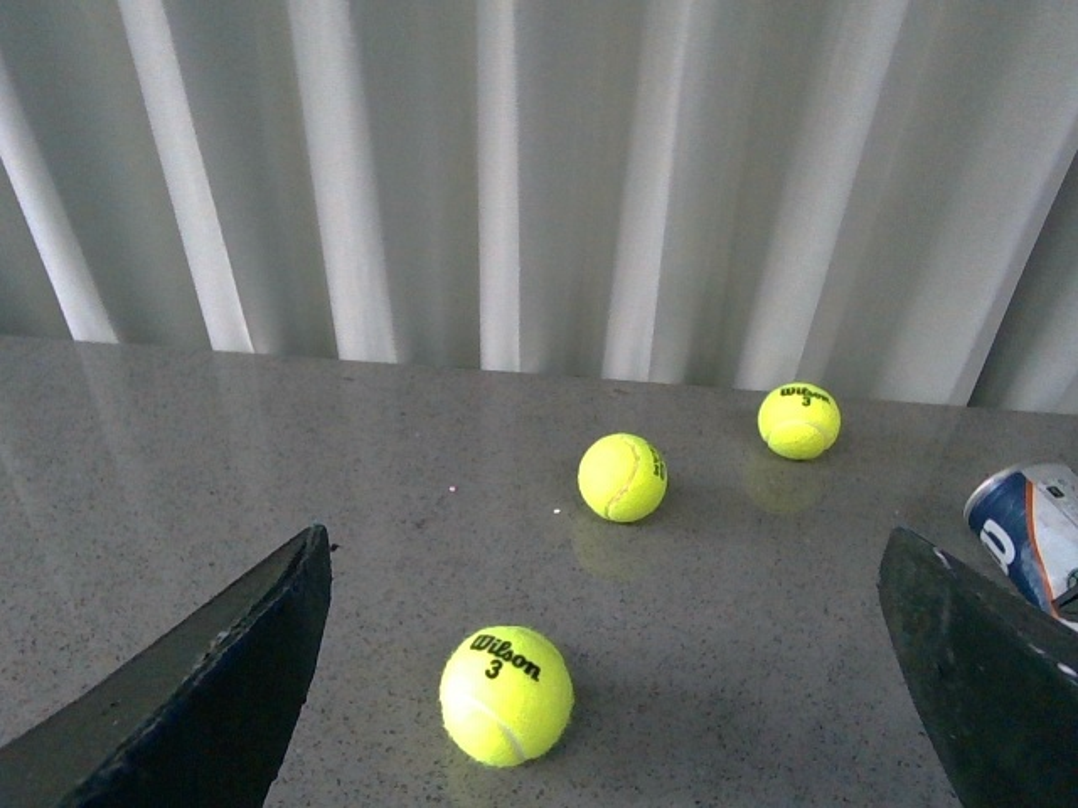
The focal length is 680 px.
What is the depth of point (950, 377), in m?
0.69
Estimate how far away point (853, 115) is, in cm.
55.6
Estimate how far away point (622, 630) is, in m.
0.43
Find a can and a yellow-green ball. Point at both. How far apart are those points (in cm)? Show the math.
Can: at (1019, 512), depth ≈ 44.4 cm
Yellow-green ball: at (799, 419), depth ≈ 58.0 cm
Offset across the image ≈ 11.3 cm
Depth offset = 58.0 − 44.4 = 13.6 cm
Distance = √(offset across the image² + depth offset²) = √(11.3² + 13.6²) = 17.7 cm
